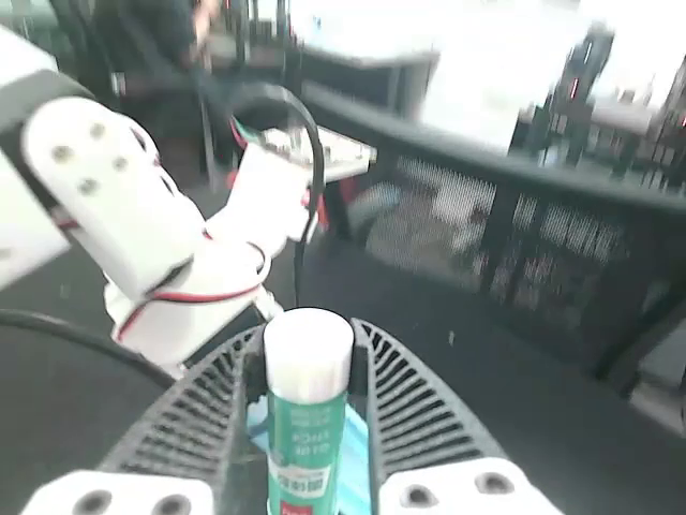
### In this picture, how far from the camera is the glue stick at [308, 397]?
I'd say 12.4 cm.

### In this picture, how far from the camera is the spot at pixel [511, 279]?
I'd say 54.9 cm.

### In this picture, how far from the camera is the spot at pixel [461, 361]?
I'd say 46.1 cm.

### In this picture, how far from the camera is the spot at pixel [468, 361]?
I'd say 46.2 cm.

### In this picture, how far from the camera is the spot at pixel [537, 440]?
I'd say 40.1 cm.

